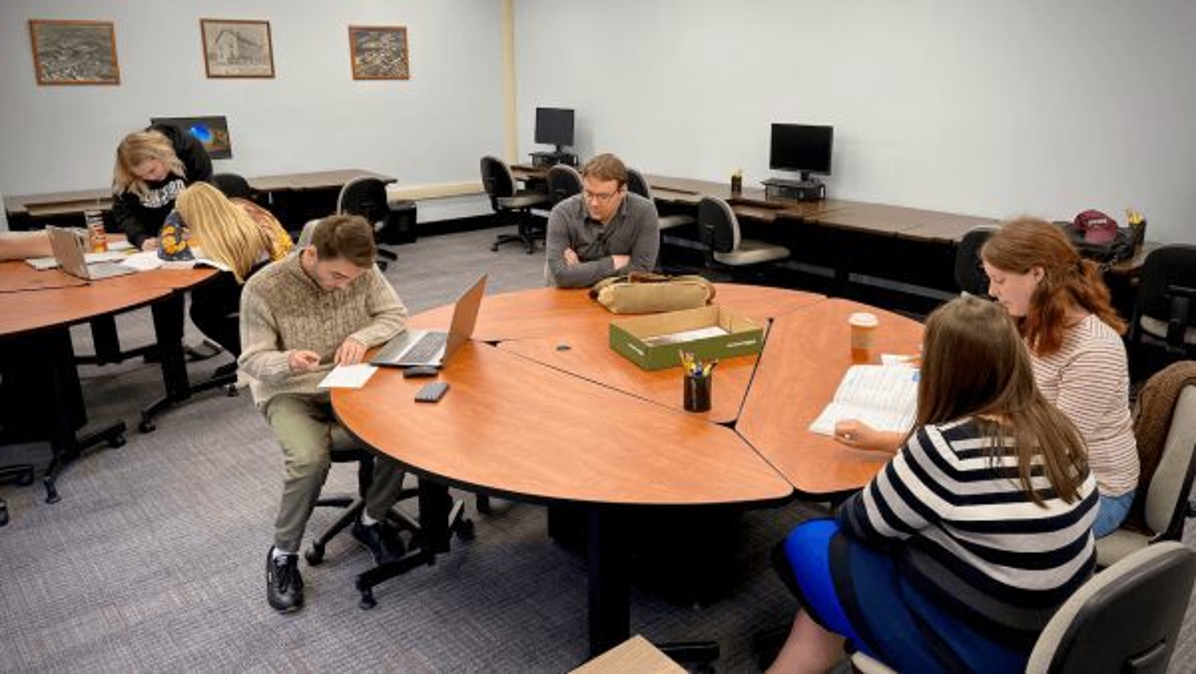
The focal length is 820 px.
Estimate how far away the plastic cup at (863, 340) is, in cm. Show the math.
Edge pixels: (863, 311), (863, 364)
Actual size ≈ 16.4 cm
Apparent size = 364 − 311 = 53 px
Distance = focal length × actual size / apparent size = 820 × 16.4 / 53 = 253.7 cm
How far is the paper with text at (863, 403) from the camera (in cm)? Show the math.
Edge pixels: (810, 424), (913, 423)
Actual size ≈ 27.0 cm
Apparent size = √((913 − 810)² + (424 − 423)²) = 103 px
Distance = focal length × actual size / apparent size = 820 × 27.0 / 103 = 215.0 cm
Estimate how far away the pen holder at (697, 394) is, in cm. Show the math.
Edge pixels: (697, 375), (697, 413)
Actual size ≈ 9.7 cm
Apparent size = 413 − 375 = 38 px
Distance = focal length × actual size / apparent size = 820 × 9.7 / 38 = 209.3 cm
